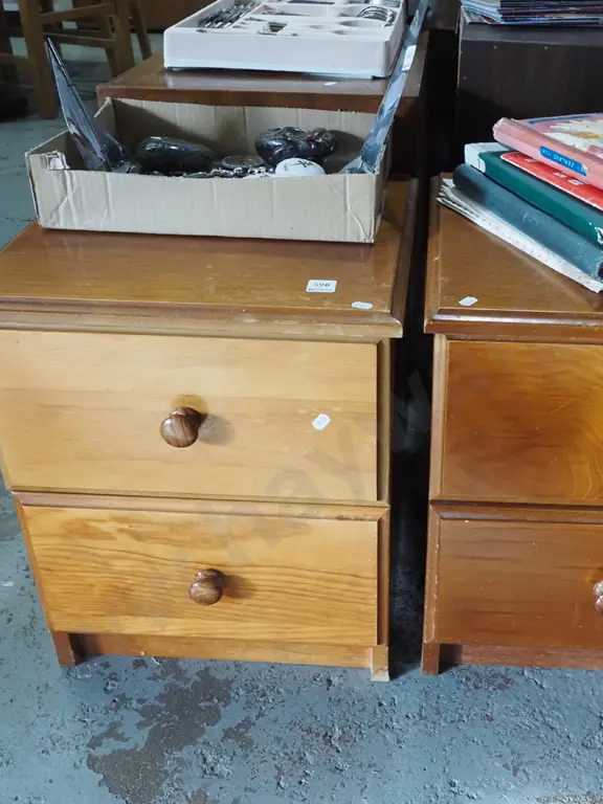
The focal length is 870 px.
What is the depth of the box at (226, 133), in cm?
106.4
